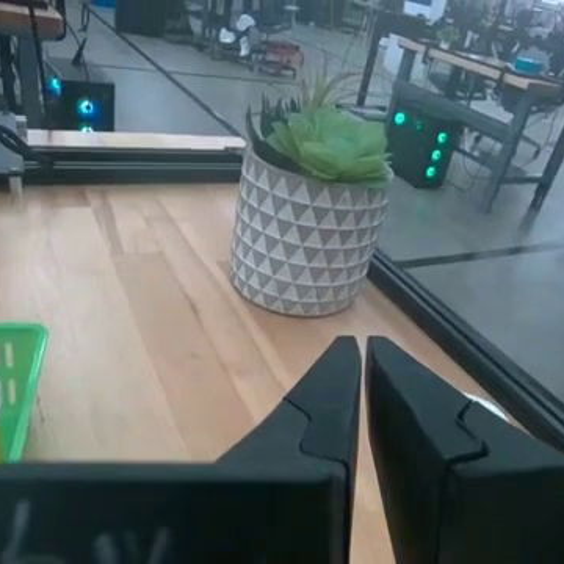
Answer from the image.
[request] How far from the camera would you say the potted plant @ [310, 204] is? Reply in plain English.
[reply] The camera is 397 mm from the potted plant @ [310, 204].
[request] Tell me how long the potted plant @ [310, 204] is, end to end. Reply in plain English.
[reply] Around 206 mm, longest side.
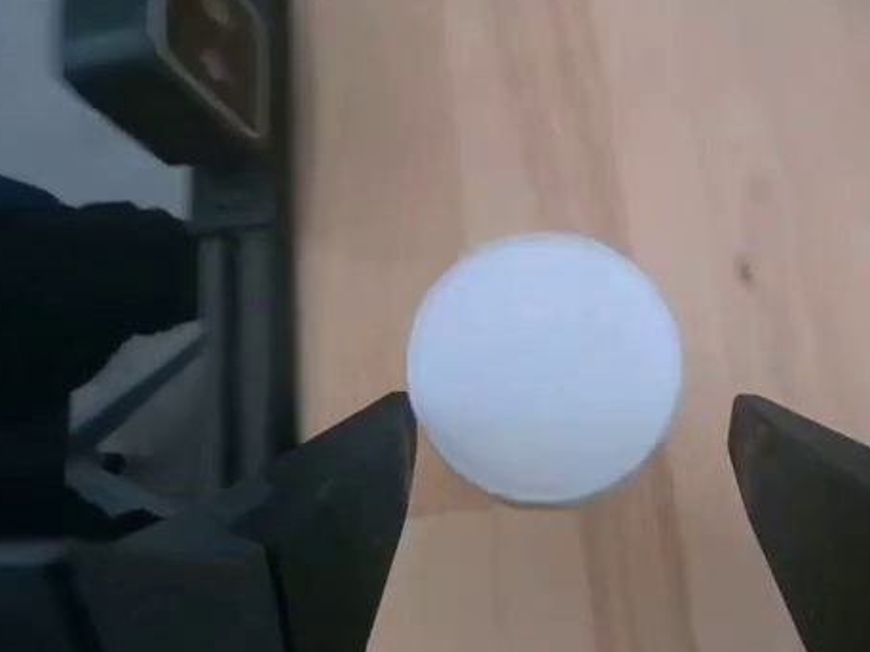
[request] How far from the camera would you say the white cap @ [546, 356] is? Reply in plain English.
[reply] The camera is 103 mm from the white cap @ [546, 356].
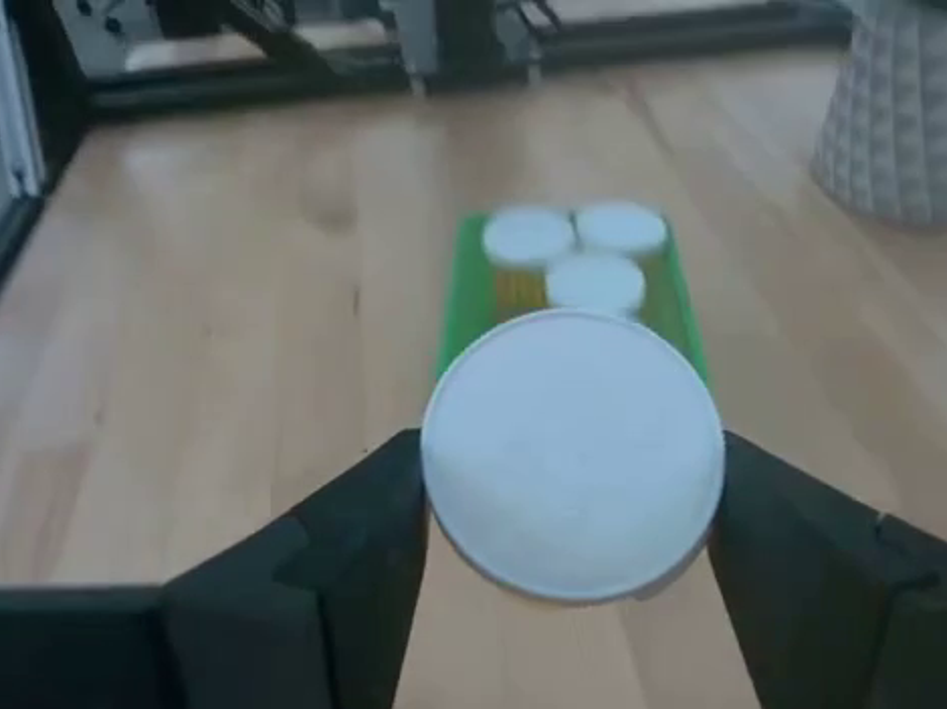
[request] How far from the camera would you say the white cap @ [570, 437] is? Reply in plain English.
[reply] The camera is 98 mm from the white cap @ [570, 437].
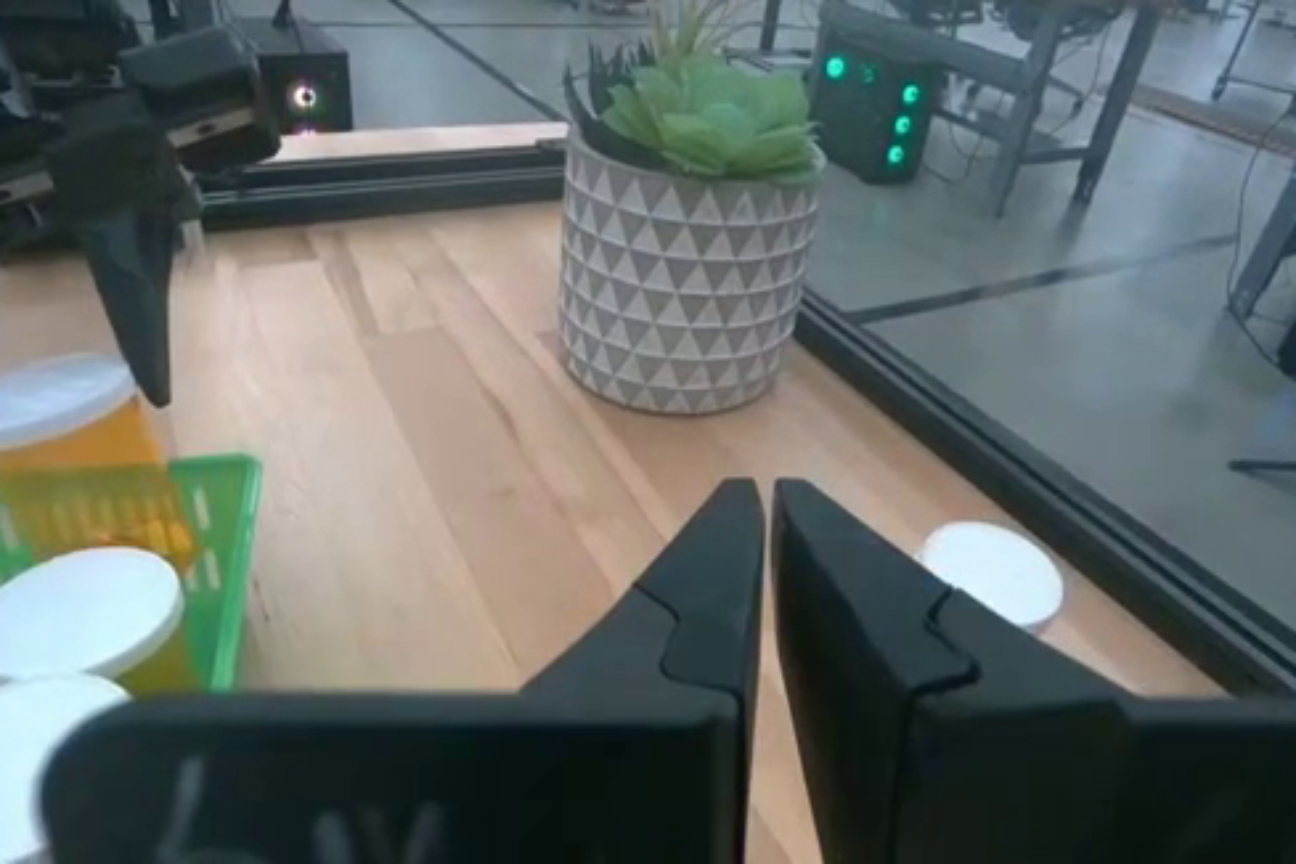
[request] How far from the camera would you say the white patterned pot @ [679, 245] is? Reply in plain English.
[reply] The camera is 398 mm from the white patterned pot @ [679, 245].
